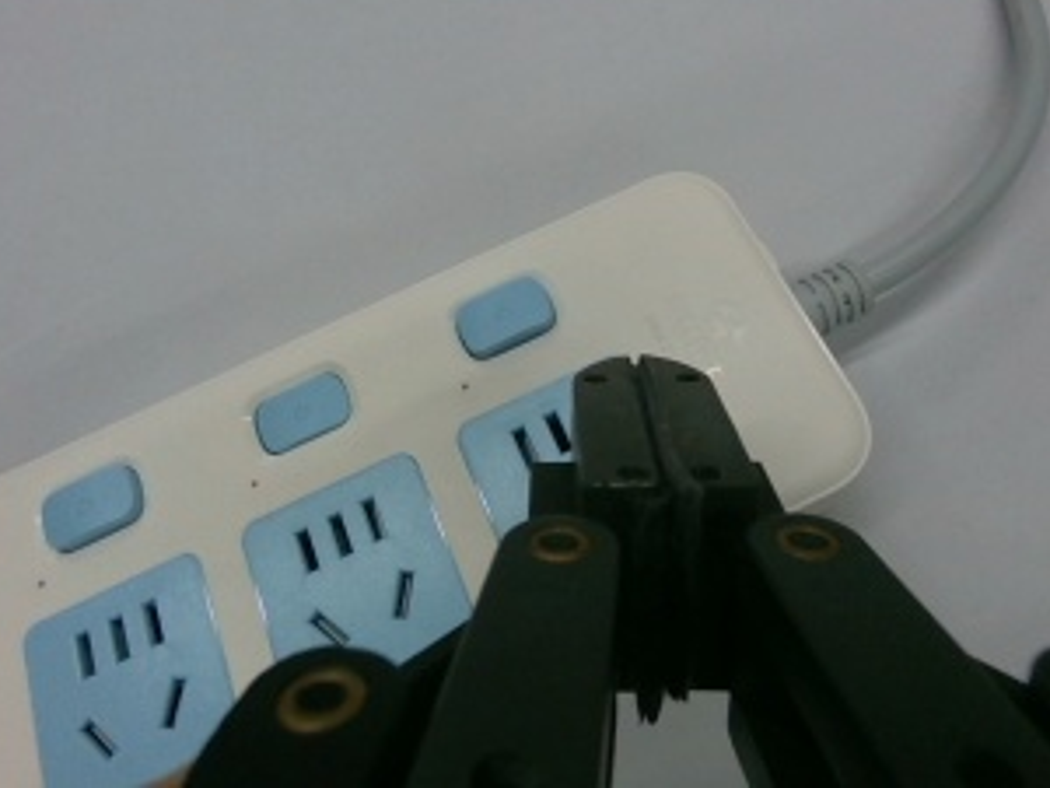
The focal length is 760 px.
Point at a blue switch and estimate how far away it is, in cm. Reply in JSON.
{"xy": [92, 506], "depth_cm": 13.8}
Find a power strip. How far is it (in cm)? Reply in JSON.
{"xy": [271, 520], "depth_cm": 13.5}
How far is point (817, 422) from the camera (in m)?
0.131
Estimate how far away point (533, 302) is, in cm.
14.4
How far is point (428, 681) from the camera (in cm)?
6.2
